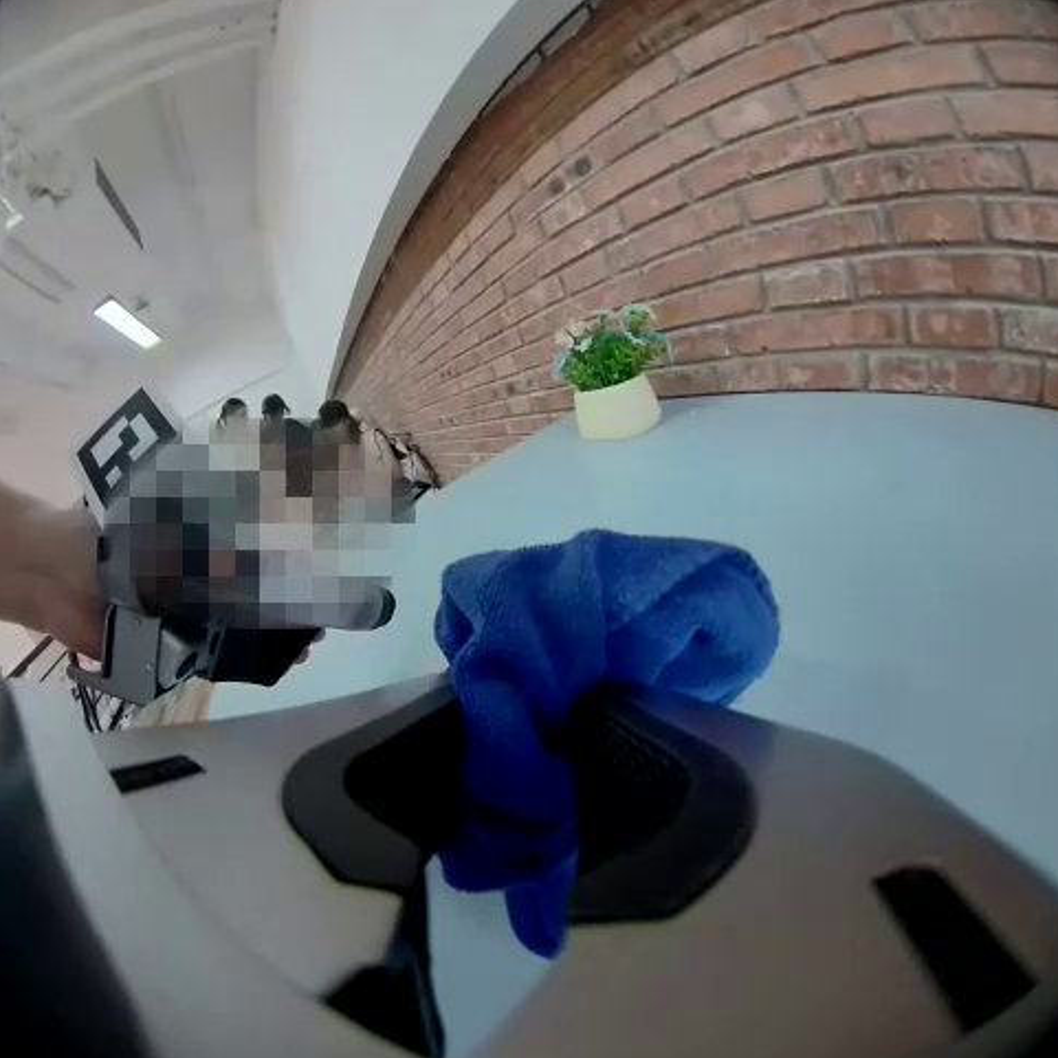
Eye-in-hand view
What's the minimum gripper opening that fits around the potted plant at (610, 350) (cm)? Tell me briefly.
The real width of the potted plant at (610, 350) is roughly 12.7 centimeters.
